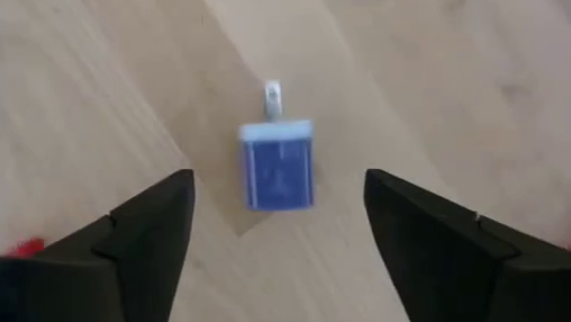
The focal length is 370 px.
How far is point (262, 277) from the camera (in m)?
0.167
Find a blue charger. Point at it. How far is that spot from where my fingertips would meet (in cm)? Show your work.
Where the fingertips would meet: pixel (278, 183), depth ≈ 10.9 cm
Blue charger: pixel (277, 164), depth ≈ 14.1 cm
Forward = object depth - fingertip depth = 14.1 - 10.9 = 3.2 cm
Right of the fingertips ≈ 0.3 cm
Down from the fingertips ≈ -0.2 cm
Total distance = √(forward² + right² + down²) = √(3.2² + 0.3² + (-0.2)²) = 3.2 cm
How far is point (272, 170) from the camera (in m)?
0.142
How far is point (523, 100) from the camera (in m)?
0.172
